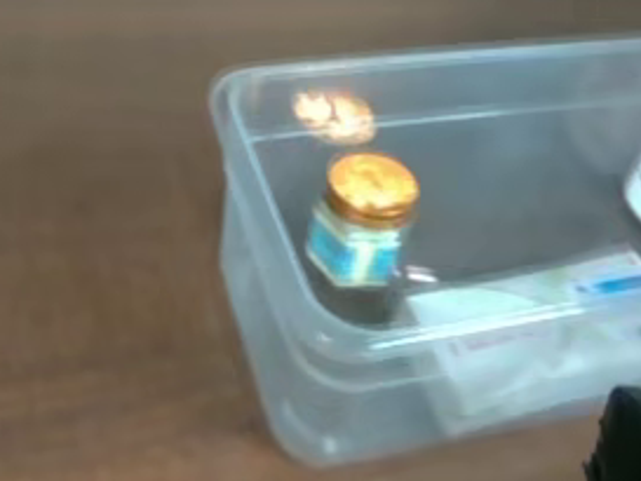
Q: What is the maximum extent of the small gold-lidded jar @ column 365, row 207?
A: Maybe 6.2 centimeters.
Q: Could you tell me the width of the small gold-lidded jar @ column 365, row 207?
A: I'd put it at 4.0 centimeters.
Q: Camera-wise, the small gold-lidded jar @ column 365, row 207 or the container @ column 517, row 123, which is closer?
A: the small gold-lidded jar
